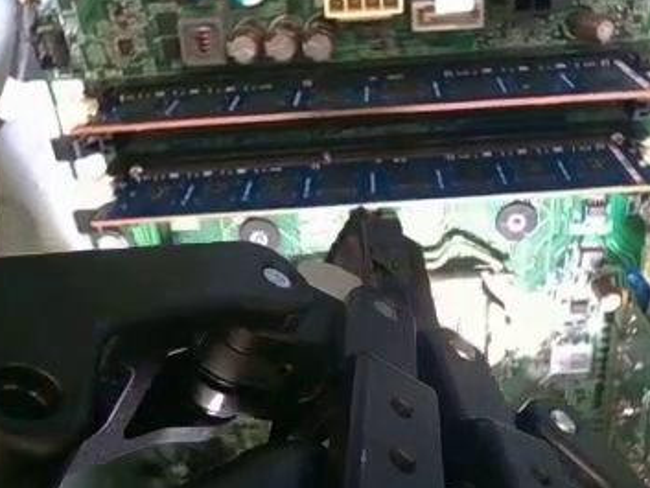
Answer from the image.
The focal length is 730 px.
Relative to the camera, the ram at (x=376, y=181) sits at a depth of 18.0 cm.
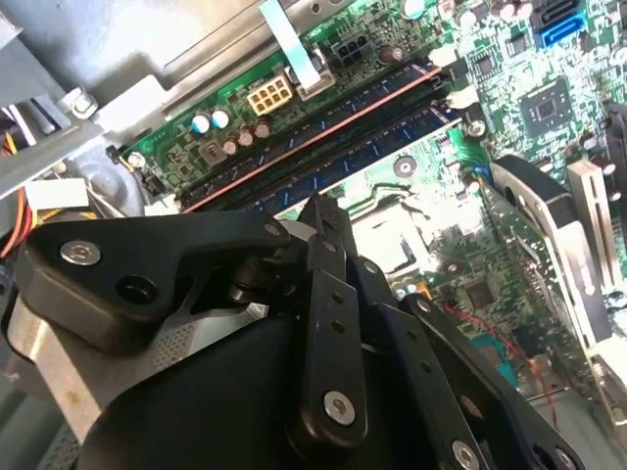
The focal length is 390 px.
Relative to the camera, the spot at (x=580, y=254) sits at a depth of 14.8 cm.
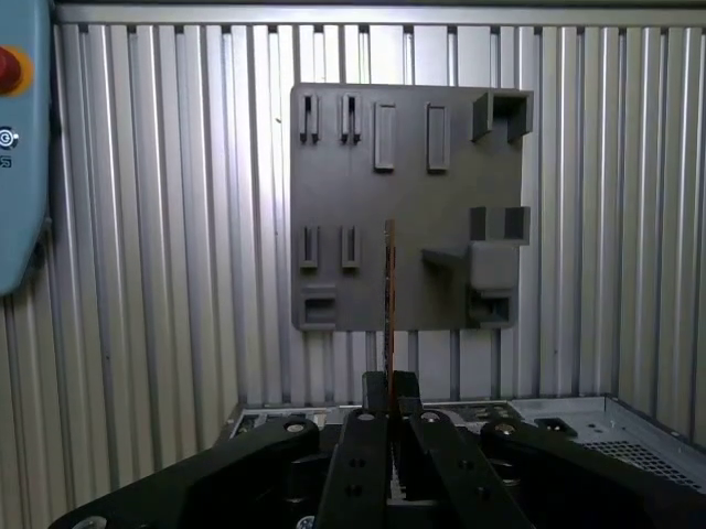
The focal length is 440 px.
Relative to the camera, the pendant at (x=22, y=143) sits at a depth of 33.0 cm.
